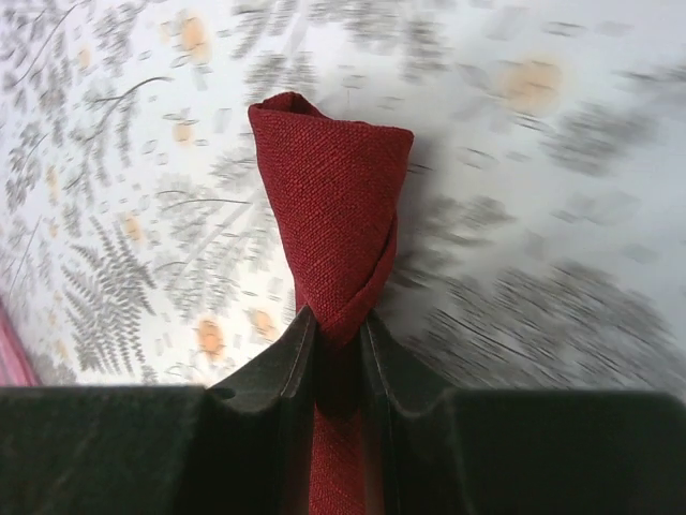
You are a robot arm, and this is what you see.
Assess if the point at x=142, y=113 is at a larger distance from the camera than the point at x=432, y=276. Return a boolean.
true
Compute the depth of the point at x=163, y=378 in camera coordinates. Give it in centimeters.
26.5
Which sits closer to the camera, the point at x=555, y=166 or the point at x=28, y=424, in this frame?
point at x=28, y=424
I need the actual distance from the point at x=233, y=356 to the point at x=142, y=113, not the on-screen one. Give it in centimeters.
13.3
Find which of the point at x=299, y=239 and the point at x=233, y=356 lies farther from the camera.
point at x=233, y=356
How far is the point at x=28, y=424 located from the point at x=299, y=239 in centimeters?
9.3
